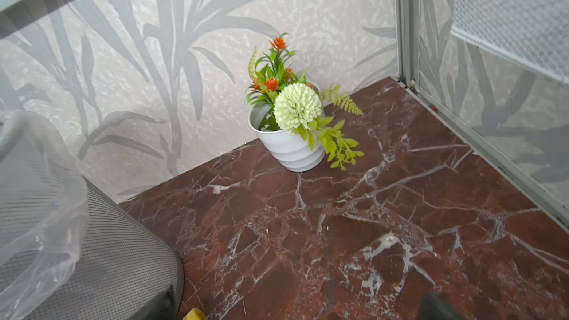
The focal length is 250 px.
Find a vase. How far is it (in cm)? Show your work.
Location: (289, 148)
Opposite edges: (249, 115), (316, 165)
Size in the image = √((316 − 249)² + (165 − 115)²) = 84 px
Real size ≈ 14.5 cm
Distance = focal length × real size ÷ size in the image = 250 × 14.5 ÷ 84 = 43.2 cm
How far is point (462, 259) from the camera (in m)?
0.288
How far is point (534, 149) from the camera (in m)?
0.340
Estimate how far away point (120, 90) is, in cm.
48.4
